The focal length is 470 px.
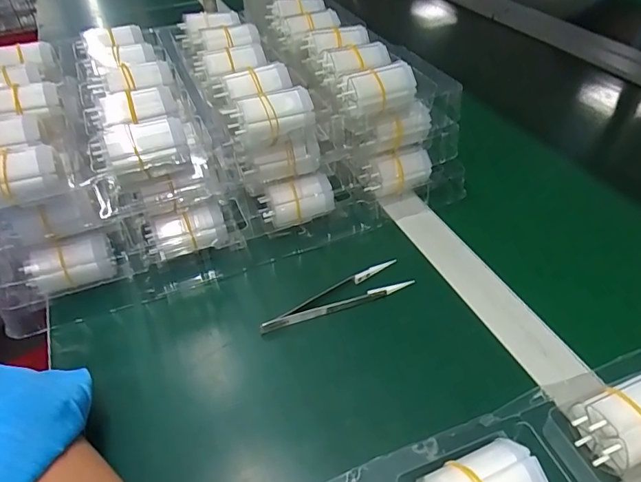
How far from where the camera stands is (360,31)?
46.6 cm

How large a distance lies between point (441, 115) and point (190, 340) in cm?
30.4

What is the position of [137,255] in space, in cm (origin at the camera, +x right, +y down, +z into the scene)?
(-14.6, 1.1, 37.5)

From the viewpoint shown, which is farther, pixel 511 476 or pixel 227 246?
pixel 227 246

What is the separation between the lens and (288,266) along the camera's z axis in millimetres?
408

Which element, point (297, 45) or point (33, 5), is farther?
point (33, 5)

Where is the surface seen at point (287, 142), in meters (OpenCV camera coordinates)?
(-0.027, -0.078, 0.374)

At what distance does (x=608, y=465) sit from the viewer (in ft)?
0.861

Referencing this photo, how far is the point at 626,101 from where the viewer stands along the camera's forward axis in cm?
113.3

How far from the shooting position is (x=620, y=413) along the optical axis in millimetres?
255

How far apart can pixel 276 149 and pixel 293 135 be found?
2.2 centimetres

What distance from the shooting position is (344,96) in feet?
1.277

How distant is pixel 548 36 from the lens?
1.024m

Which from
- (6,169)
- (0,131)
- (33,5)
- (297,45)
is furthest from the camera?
(33,5)

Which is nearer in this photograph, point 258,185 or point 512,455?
point 512,455

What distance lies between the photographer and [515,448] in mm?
245

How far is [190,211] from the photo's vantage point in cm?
39.2

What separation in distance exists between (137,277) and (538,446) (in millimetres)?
299

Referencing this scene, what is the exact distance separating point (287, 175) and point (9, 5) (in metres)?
2.149

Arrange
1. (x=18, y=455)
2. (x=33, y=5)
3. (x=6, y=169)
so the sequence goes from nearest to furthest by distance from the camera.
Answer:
(x=18, y=455), (x=6, y=169), (x=33, y=5)

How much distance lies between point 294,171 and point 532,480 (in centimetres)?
28.2

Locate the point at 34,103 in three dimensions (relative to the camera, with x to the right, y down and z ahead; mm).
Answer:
(-238, -114, 389)

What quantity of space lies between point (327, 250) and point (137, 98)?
200mm
